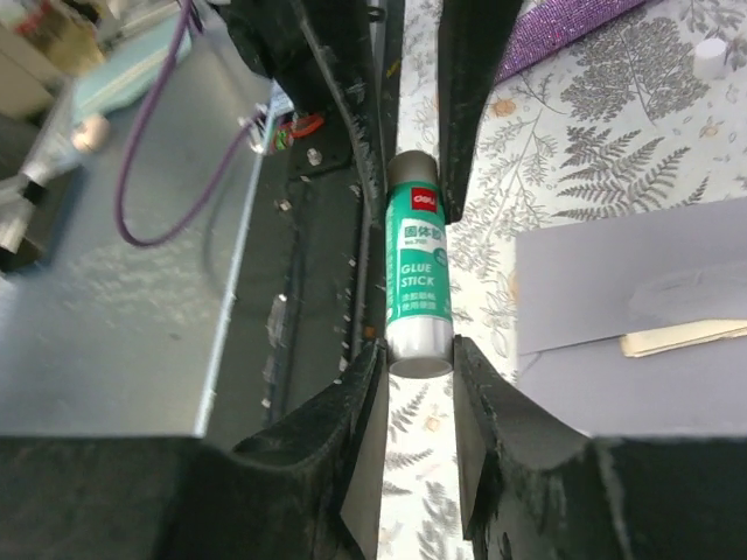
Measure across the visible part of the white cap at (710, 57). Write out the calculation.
Actual span: about 2.7 cm
Opposite edges: (710, 39), (710, 78)
Apparent span = 78 - 39 = 39 px
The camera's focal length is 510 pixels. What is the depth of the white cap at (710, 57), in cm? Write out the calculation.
Depth = focal length * actual span / apparent span = 510 * 2.7 / 39 = 35.3 cm
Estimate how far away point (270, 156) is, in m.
0.519
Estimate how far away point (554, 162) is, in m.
0.383
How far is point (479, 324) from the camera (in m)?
0.346
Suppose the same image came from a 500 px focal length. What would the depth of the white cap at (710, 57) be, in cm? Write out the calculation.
Depth = focal length * actual span / apparent span = 500 * 2.7 / 39 = 34.6 cm
